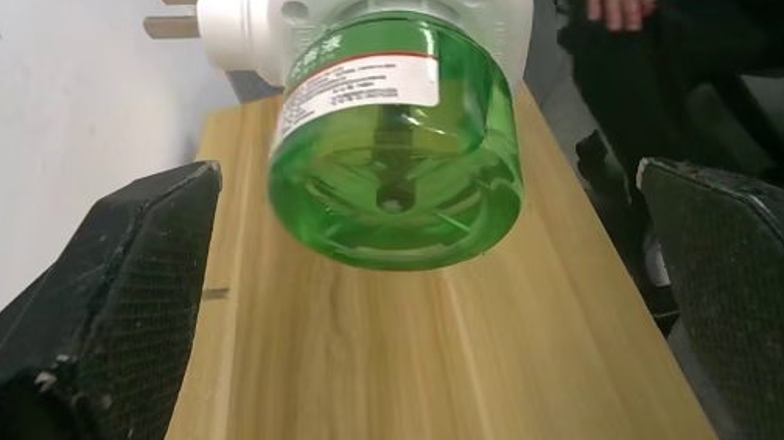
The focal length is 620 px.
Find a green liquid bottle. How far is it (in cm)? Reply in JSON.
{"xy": [394, 174], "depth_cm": 9.7}
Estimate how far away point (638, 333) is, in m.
0.335
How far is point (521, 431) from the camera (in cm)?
30.9
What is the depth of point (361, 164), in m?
0.095
